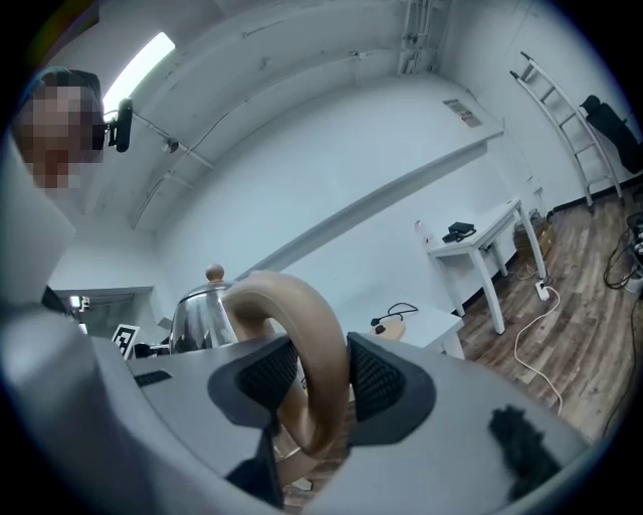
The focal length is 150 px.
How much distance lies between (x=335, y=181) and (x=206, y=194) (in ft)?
5.405

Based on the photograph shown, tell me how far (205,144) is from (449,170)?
2.894 metres

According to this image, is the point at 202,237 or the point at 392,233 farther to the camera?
the point at 202,237

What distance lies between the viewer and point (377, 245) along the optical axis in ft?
4.461

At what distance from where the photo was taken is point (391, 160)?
124.2 cm

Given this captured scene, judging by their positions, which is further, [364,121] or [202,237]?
[202,237]

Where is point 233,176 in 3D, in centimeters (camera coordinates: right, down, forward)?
(-106.3, -95.6, 153.6)

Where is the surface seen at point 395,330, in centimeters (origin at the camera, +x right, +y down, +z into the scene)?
(23.6, 24.0, 43.6)

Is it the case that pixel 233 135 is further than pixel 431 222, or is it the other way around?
pixel 233 135

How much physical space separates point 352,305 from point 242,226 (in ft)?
4.368

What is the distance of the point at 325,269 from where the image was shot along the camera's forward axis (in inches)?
55.98

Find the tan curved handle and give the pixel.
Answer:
[302, 343]

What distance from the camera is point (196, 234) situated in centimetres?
158.2

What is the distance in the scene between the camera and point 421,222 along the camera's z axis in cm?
125.7

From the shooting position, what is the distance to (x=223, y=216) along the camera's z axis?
4.967 ft

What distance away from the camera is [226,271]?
1.455 m

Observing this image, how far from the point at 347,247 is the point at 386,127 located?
1.400m

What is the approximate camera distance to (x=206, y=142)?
131.0 cm
